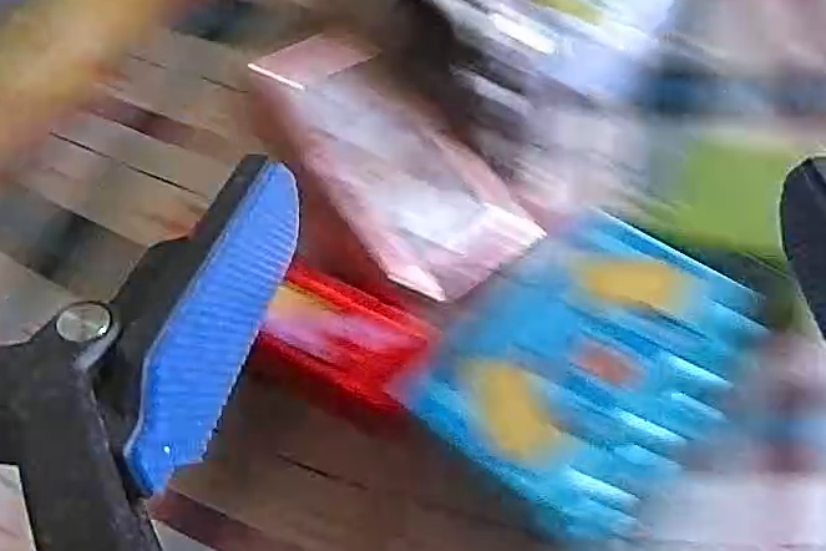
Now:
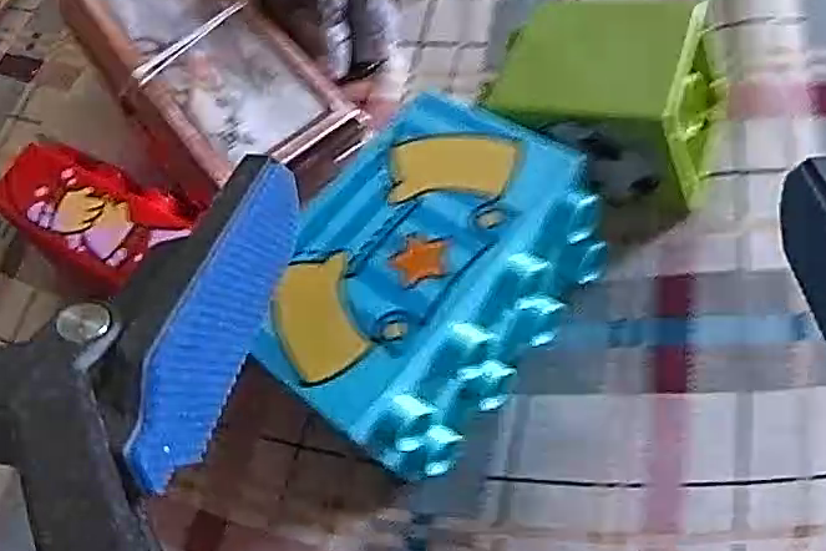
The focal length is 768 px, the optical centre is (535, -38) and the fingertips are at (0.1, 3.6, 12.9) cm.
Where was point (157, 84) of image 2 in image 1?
[325, 172]
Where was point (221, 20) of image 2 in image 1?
[398, 122]
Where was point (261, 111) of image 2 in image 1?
[427, 208]
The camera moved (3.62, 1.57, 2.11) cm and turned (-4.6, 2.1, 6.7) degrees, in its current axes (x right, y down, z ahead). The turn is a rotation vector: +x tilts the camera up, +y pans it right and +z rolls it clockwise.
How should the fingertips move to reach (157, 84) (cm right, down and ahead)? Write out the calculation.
In image 1: (325, 172)
Lens distortion: too large to triangulate
Estimated depth: about 15.2 cm
Right of the camera: about -8.3 cm
Down from the camera: about 2.7 cm
From the fingertips = (right, down, depth) - fingertips = (-8.3, 2.7, 15.2) - (0.1, 3.6, 12.9) = (-8.4, -0.9, 2.3) cm
Would the fingertips close on that exact spot? no
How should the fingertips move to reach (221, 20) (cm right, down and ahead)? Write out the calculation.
In image 1: (398, 122)
Lens distortion: too large to triangulate
Estimated depth: about 16.9 cm
Right of the camera: about -7.4 cm
Down from the camera: about 1.4 cm
From the fingertips = (right, down, depth) - fingertips = (-7.4, 1.4, 16.9) - (0.1, 3.6, 12.9) = (-7.5, -2.2, 4.0) cm
Would the fingertips close on that exact spot? no
